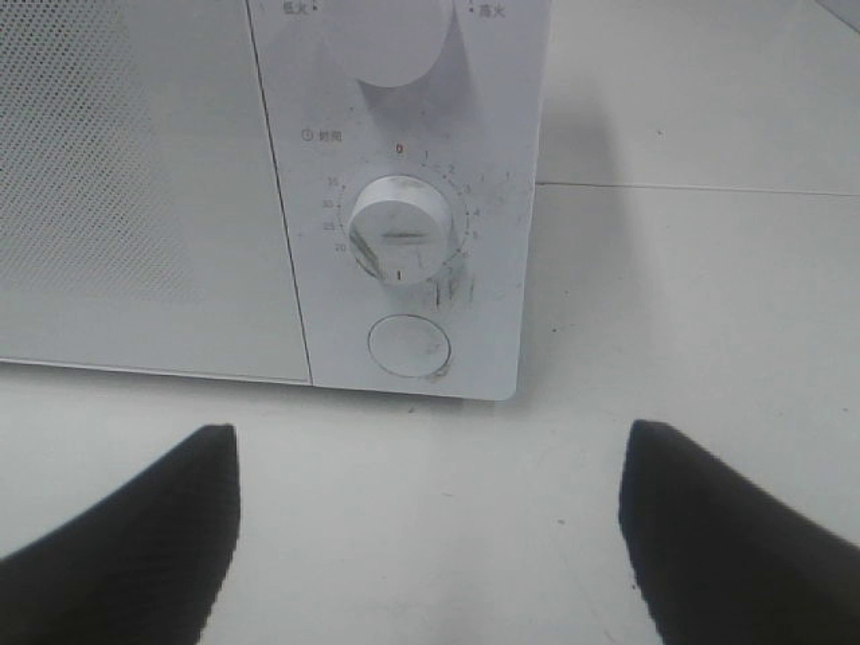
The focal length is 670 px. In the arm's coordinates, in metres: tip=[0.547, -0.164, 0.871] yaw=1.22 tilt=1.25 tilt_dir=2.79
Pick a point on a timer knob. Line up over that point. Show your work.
Timer knob: pixel (398, 233)
Going straight down, the gripper lands: below the image
Offset right in the image ≈ -0.009 m
Offset up in the image ≈ 0.120 m
Image right, in the arm's axes = (cos(yaw), sin(yaw)) = (cos(1.22), sin(1.22)) = (0.344, 0.939)
Image up, in the arm's axes = (-sin(yaw), cos(yaw)) = (-0.939, 0.344)
Move = offset right × image right + offset up × image up = -0.009 × (0.344, 0.939) + 0.120 × (-0.939, 0.344) = (-0.116, 0.033) m
Goal = tip + move = (0.547, -0.164) + (-0.116, 0.033) = (0.431, -0.131) m
Length of the move = √((-0.116)² + 0.033²) = 0.121 m
Lined up before moving (within 0.02 m)? 0.121 ≥ 0.02, so no
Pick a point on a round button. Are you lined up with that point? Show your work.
Round button: pixel (406, 343)
Going straight down, the gripper lands: below the image
Offset right in the image ≈ -0.007 m
Offset up in the image ≈ 0.133 m
Image right, in the arm's axes = (cos(yaw), sin(yaw)) = (cos(1.22), sin(1.22)) = (0.344, 0.939)
Image up, in the arm's axes = (-sin(yaw), cos(yaw)) = (-0.939, 0.344)
Move = offset right × image right + offset up × image up = -0.007 × (0.344, 0.939) + 0.133 × (-0.939, 0.344) = (-0.127, 0.039) m
Goal = tip + move = (0.547, -0.164) + (-0.127, 0.039) = (0.420, -0.125) m
Length of the move = √((-0.127)² + 0.039²) = 0.133 m
Lined up (within 0.02 m)? 0.133 ≥ 0.02, so no
